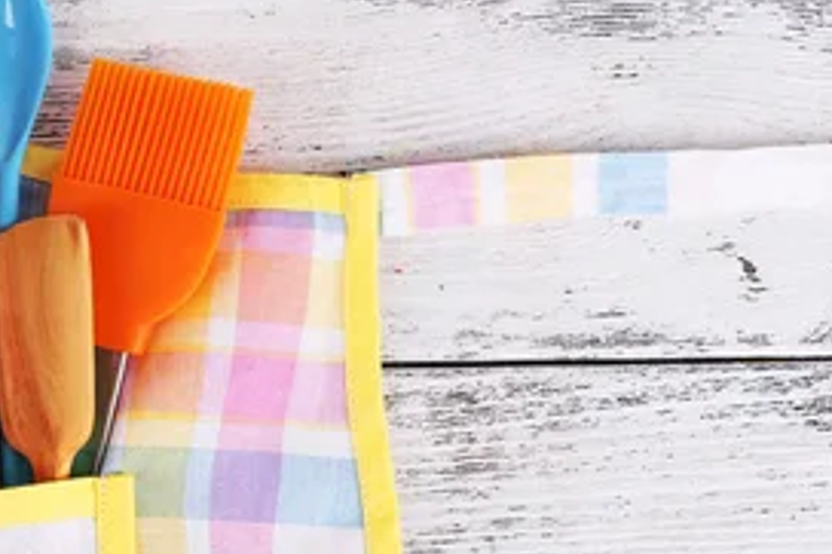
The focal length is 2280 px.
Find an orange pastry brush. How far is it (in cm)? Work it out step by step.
Pixel: (148, 200)
Opposite edges: (96, 472), (166, 74)
Size in pixels = √((166 − 96)² + (472 − 74)²) = 404 px
Real size ≈ 12.9 cm
Depth = focal length × real size / size in pixels = 2280 × 12.9 / 404 = 72.8 cm
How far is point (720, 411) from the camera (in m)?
0.764
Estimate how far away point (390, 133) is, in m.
0.758
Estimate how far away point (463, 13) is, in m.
0.758
